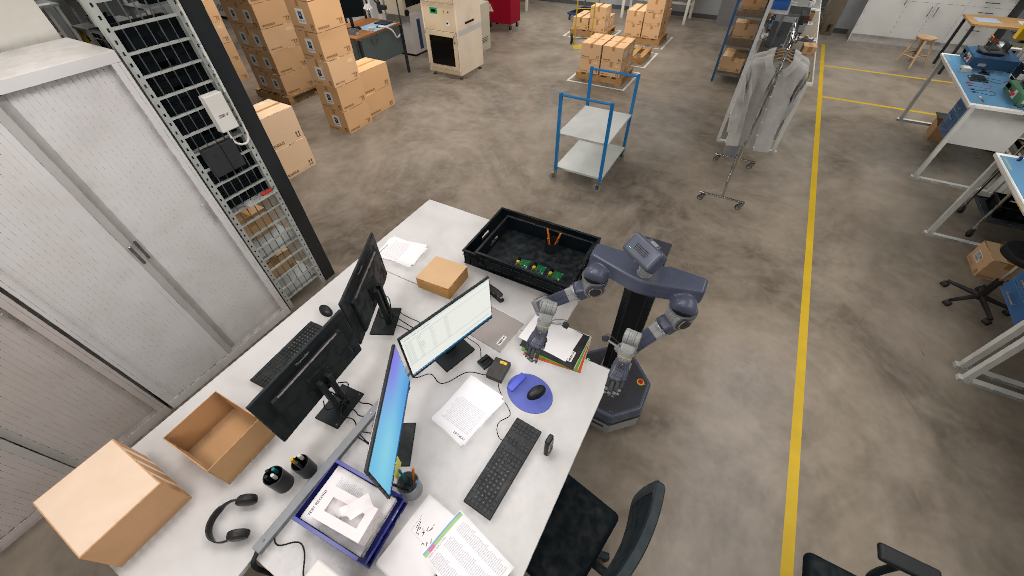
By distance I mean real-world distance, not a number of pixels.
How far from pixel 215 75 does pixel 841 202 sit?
18.731 feet

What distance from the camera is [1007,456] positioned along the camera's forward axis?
2.439 meters

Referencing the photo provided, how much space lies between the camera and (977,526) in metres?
2.186

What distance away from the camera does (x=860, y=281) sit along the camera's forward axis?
136.56 inches

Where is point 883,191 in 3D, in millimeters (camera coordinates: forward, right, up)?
(4403, 4192, 1089)

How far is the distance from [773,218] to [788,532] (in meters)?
3.086

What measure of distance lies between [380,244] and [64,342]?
67.84 inches

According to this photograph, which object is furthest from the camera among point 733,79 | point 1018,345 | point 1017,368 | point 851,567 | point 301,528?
point 733,79

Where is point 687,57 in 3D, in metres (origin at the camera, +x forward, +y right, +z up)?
(7.538, 3.390, 4.453)

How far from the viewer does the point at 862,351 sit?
297.5cm

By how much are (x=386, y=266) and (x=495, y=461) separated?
148.7cm

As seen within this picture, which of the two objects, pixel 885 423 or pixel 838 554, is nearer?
pixel 838 554

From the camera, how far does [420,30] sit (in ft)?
24.932

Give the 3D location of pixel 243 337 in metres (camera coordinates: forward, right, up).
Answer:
(3.051, -2.100, -0.387)

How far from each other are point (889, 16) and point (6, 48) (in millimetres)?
12005

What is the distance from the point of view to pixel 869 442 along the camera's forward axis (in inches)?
98.80

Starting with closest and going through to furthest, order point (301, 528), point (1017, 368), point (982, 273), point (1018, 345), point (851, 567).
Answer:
point (301, 528) < point (851, 567) < point (1018, 345) < point (1017, 368) < point (982, 273)

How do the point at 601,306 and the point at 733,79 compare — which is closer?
the point at 601,306

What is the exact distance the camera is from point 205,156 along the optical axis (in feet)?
7.709

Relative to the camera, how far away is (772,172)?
15.439 feet

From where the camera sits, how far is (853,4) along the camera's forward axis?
26.498 feet

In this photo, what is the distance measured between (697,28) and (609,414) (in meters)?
9.951

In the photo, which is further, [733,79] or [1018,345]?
[733,79]
